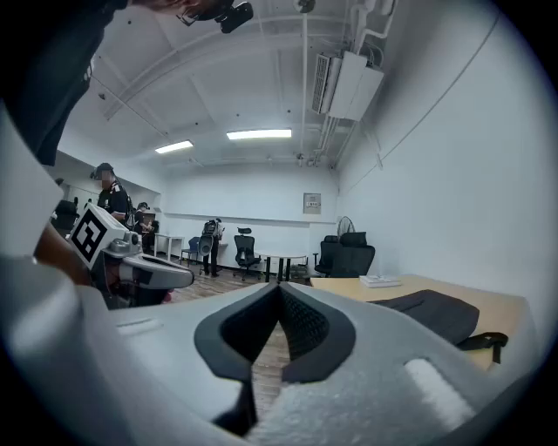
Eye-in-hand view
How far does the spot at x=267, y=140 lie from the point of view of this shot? 8.7 feet.
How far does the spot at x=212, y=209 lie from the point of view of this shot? 11.1 feet.
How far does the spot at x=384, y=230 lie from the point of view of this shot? 4.5 feet.
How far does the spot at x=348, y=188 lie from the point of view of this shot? 8.3 feet.
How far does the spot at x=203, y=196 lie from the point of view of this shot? 11.2 feet.
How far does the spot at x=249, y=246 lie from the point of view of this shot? 9.0 feet.
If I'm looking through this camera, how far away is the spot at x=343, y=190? 9.1 feet.
